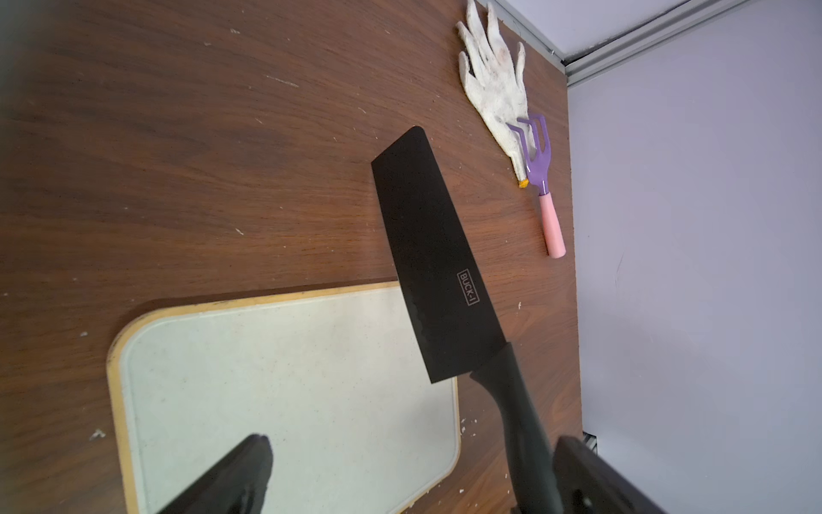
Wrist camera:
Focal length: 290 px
With respect to the gripper tips, the lateral displacement of the knife is 33 mm to the right.
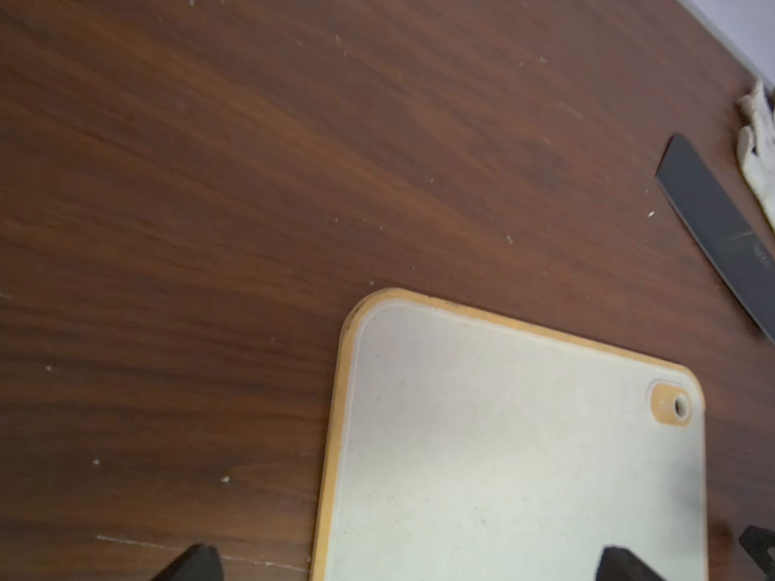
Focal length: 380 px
With respect to the gripper tips, the lateral displacement of the knife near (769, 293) is 322 mm to the right.
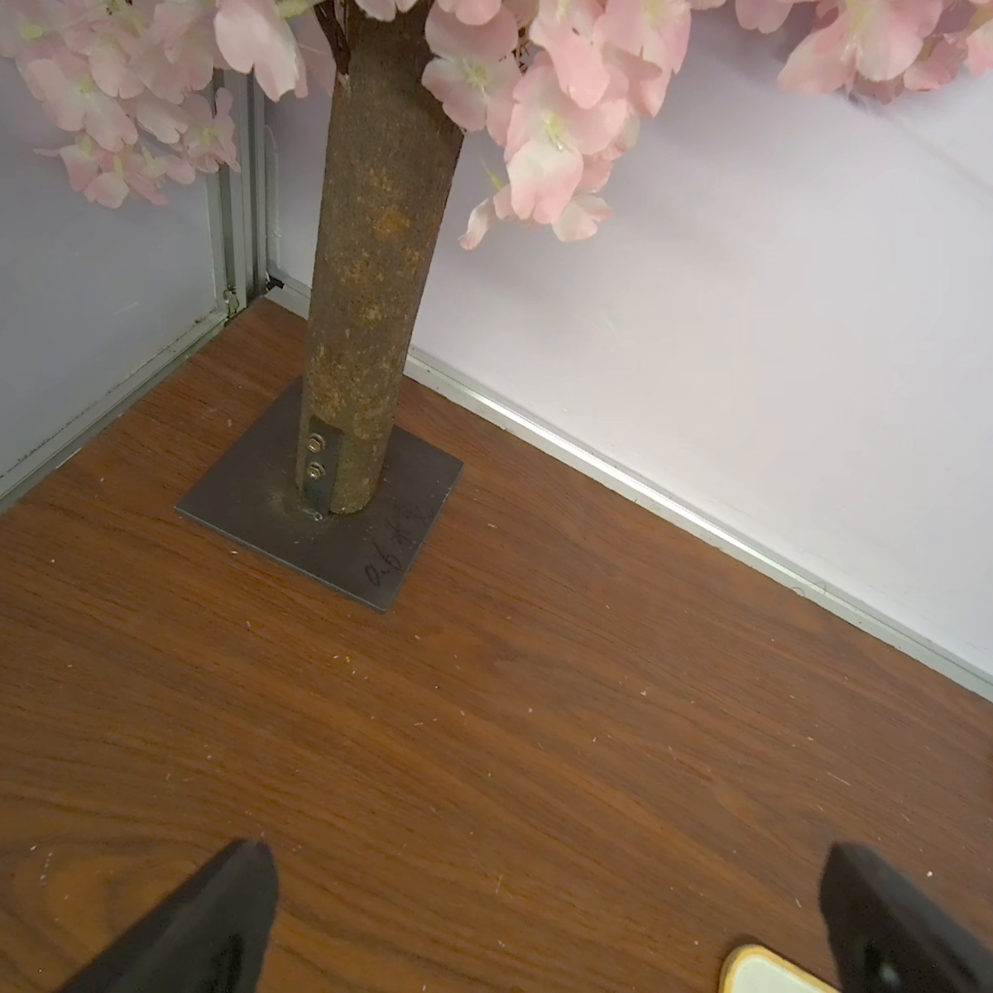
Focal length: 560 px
With respect to the gripper tips, the lateral displacement of the tree trunk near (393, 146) is 58 mm to the left.
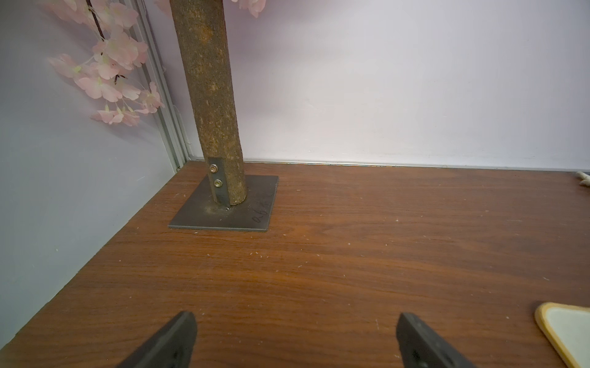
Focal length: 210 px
With respect to the gripper tips, the lateral displacement of the metal base plate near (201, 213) is 142 mm to the left.
